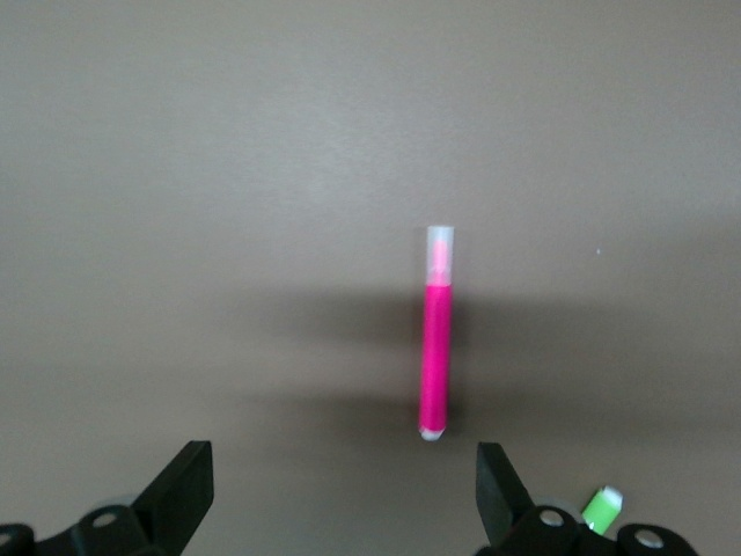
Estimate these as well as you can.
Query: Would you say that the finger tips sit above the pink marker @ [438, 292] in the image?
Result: No.
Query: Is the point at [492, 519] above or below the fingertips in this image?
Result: In the image, the point at [492, 519] is below the fingertips.
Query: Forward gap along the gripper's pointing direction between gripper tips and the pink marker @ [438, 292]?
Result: Roughly 11.3 cm ahead of the tips.
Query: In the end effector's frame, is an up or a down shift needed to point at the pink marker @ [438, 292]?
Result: Move the gripper up.
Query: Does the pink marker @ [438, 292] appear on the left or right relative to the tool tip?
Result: Right, that's it.
